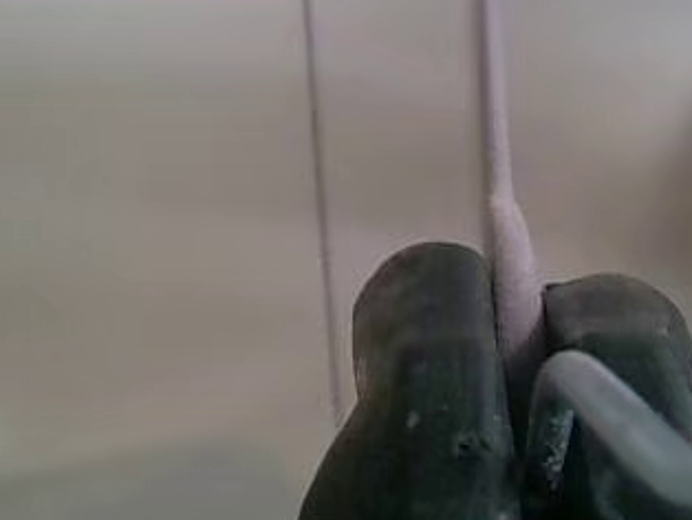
What's the length of the vector from the spot at pixel x=256, y=5 to the spot at pixel x=422, y=450?
a: 119.9 centimetres
b: 60.9 centimetres
-> b
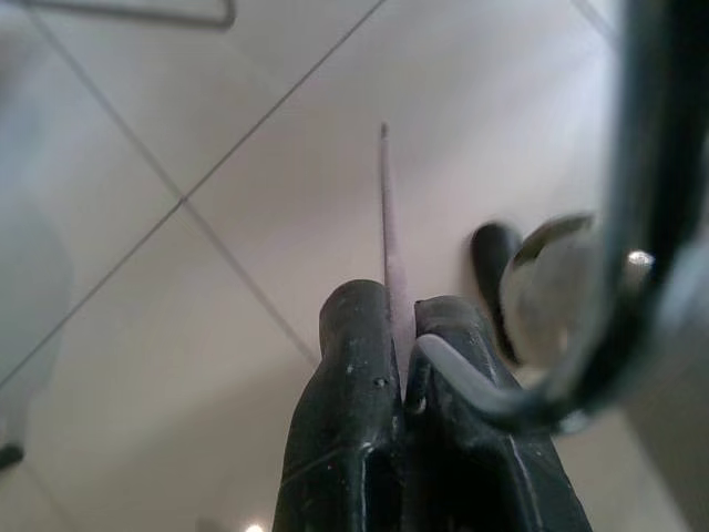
What's the length of the vector from the spot at pixel x=11, y=87 to the spot at pixel x=656, y=304?
a: 150.1 centimetres
b: 96.9 centimetres
-> b
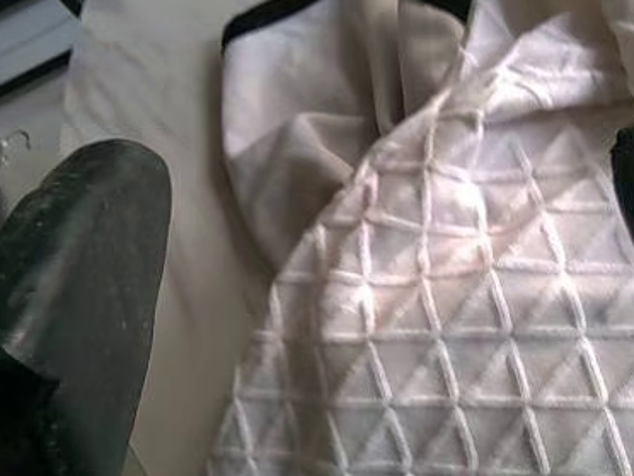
What's the length of the vector from the white quilted garment located at x=467, y=325 to the spot at pixel x=299, y=31?
a: 8.5 centimetres
b: 12.3 centimetres
-> b
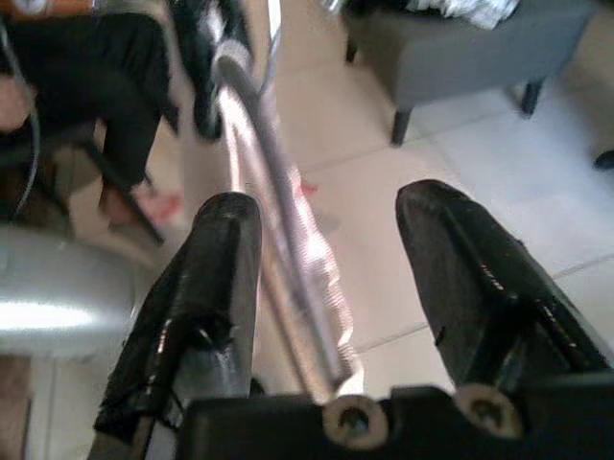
What's the length of the vector from the spot at pixel x=31, y=308 to the spot at pixel x=90, y=302?
a: 7.5 centimetres
b: 3.7 centimetres
-> b
